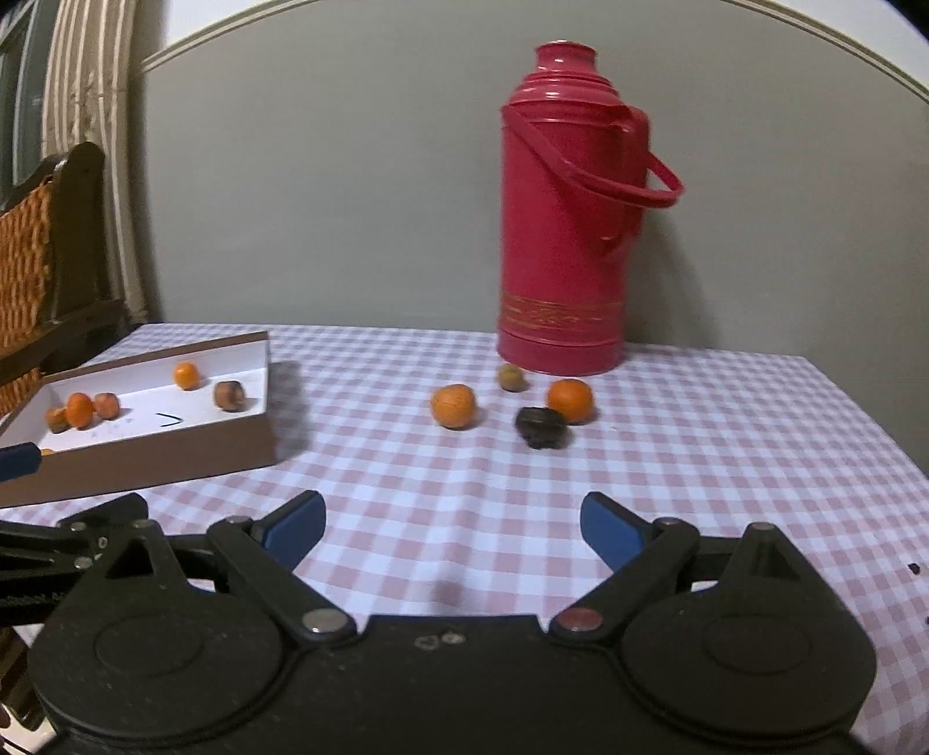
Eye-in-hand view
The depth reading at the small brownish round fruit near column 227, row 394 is 376 mm.
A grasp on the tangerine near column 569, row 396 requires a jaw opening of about 41 mm.
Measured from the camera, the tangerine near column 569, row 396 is 354 mm away.
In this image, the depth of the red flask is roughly 392 mm.
